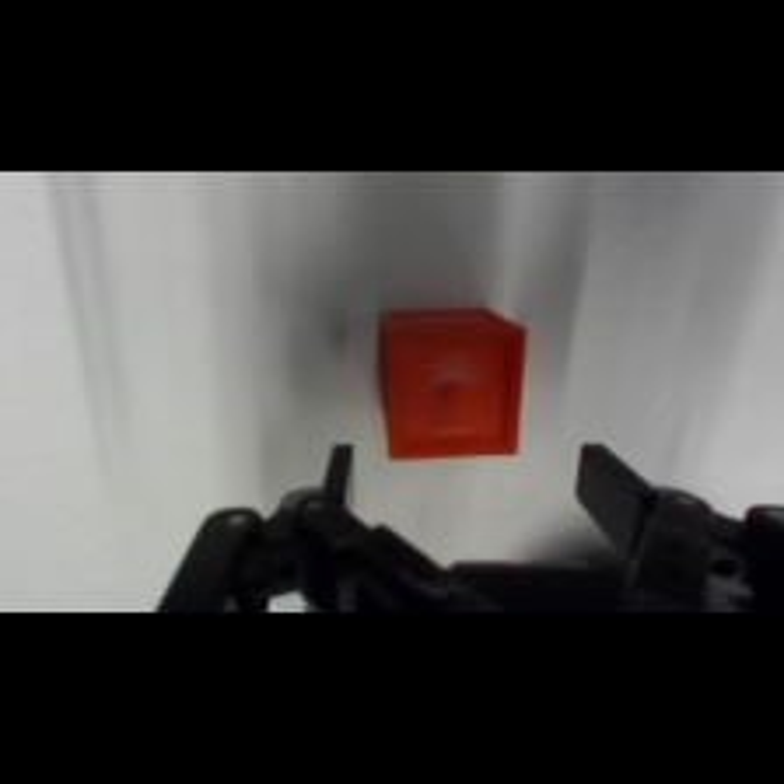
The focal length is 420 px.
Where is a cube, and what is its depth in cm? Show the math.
Location: (453, 383)
Opposite edges: (383, 383), (519, 383)
Span in the image = 519 - 383 = 136 px
True span ≈ 5.4 cm
Distance from the camera = focal length * true span / span in the image = 420 * 5.4 / 136 = 16.7 cm
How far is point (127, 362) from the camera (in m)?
0.208
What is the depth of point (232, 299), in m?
0.201
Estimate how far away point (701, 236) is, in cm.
20.4
